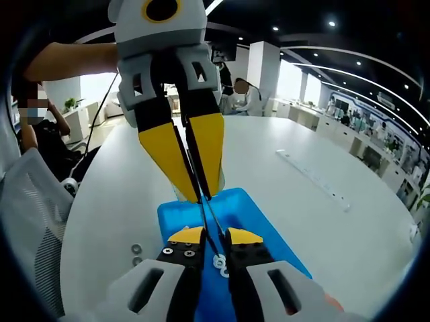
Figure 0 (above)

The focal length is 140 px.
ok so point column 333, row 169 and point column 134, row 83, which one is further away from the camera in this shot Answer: Point column 333, row 169
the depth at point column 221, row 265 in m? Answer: 0.144 meters
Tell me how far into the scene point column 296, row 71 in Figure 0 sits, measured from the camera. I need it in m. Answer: 3.685 meters
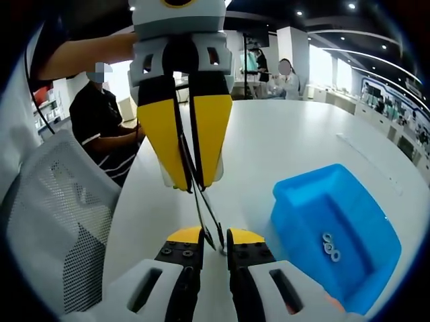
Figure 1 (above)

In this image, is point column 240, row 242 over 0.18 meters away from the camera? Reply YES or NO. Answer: NO
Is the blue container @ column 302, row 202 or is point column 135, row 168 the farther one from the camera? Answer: Point column 135, row 168
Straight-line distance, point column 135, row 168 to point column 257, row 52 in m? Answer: 1.978 meters
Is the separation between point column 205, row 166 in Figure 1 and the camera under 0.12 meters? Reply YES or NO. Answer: YES
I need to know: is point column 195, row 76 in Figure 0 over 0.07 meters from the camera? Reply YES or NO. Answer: YES
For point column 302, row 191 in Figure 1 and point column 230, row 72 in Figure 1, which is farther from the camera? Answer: Point column 302, row 191 in Figure 1
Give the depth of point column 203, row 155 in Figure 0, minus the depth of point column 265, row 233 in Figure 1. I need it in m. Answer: -0.060 meters
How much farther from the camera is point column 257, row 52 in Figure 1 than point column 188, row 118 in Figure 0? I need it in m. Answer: 1.297 meters
